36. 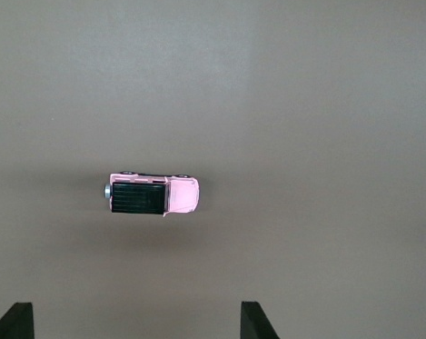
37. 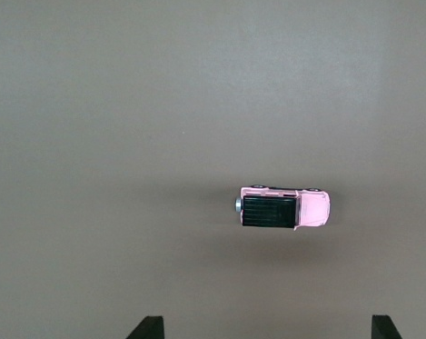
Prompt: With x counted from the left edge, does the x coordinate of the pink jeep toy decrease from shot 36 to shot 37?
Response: No

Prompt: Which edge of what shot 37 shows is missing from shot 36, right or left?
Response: Left

